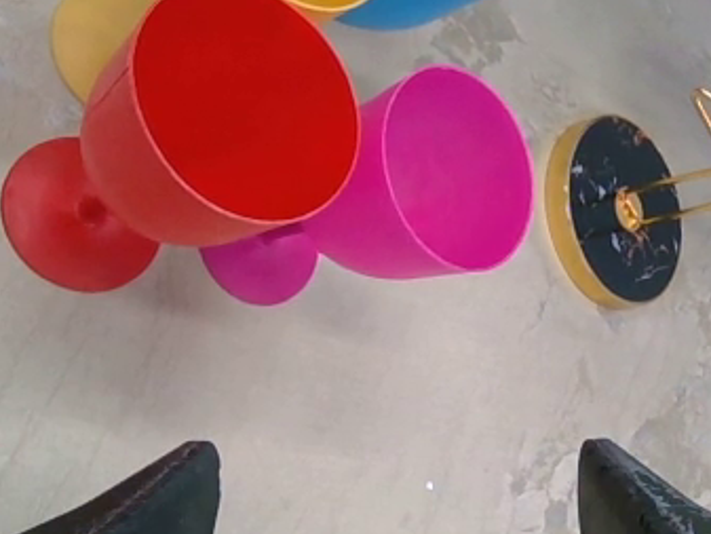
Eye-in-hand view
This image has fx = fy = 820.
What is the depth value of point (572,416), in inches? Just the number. 23.4
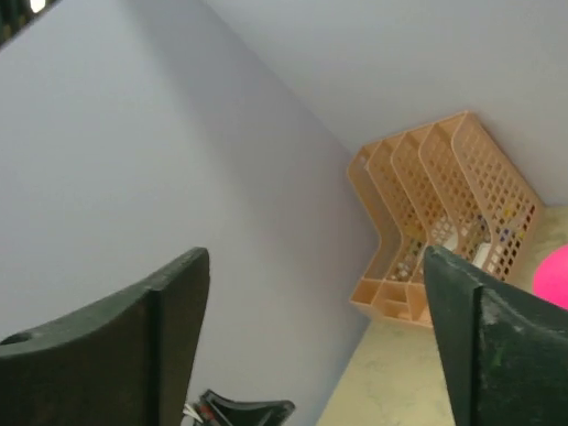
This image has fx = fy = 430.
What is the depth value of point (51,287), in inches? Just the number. 31.0
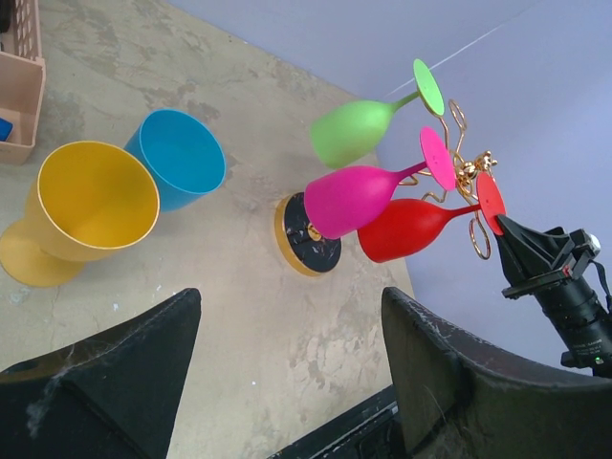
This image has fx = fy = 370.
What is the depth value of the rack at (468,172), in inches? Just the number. 19.0
